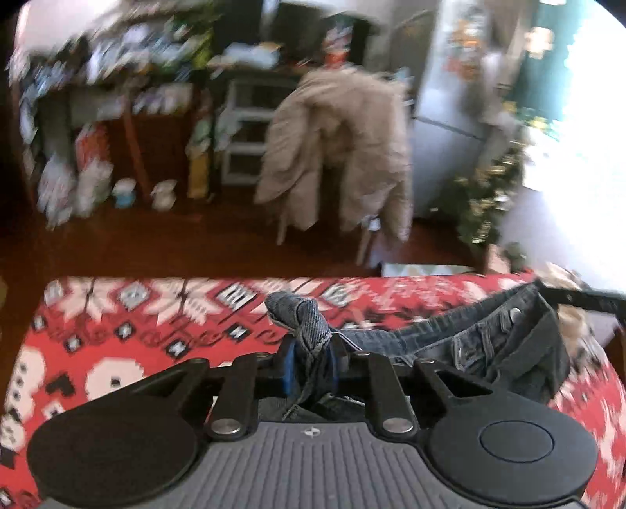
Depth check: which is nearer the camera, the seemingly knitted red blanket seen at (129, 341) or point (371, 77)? From the camera's viewpoint, the closer of the seemingly knitted red blanket seen at (129, 341) and point (371, 77) is the seemingly knitted red blanket seen at (129, 341).
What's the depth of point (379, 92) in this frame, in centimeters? Relative to the camera, point (379, 92) sits at a depth of 76.7 cm.
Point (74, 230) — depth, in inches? Seen from the camera, point (74, 230) lies at a depth of 43.9 in.
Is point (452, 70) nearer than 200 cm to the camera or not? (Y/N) Y
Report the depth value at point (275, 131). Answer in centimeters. The camera is separated from point (275, 131) by 86.3 cm.
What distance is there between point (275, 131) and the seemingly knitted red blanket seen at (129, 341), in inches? distance from point (275, 131) to the seemingly knitted red blanket seen at (129, 341) is roughly 31.8 in
